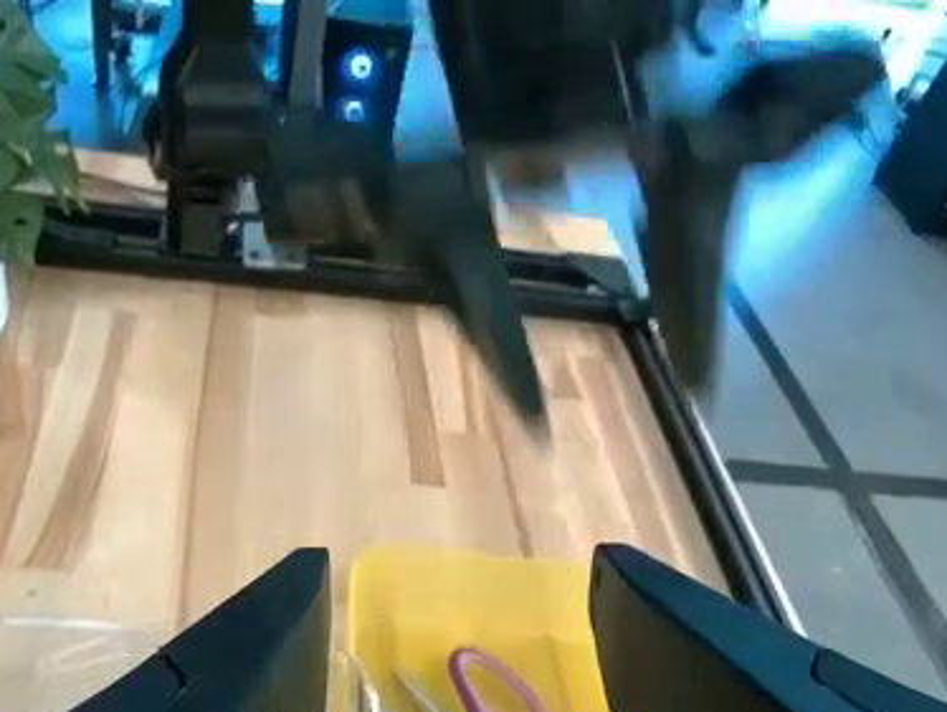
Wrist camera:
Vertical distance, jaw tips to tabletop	31.8 cm
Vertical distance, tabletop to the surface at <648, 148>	31.0 cm
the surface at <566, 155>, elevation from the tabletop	30.3 cm
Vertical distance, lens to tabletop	40.6 cm
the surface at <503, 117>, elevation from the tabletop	31.1 cm
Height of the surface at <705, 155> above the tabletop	31.4 cm
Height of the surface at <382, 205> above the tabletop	28.9 cm
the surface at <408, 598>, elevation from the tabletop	2.1 cm
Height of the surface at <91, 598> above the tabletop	0.0 cm
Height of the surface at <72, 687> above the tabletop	0.0 cm
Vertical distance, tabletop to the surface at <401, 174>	29.8 cm
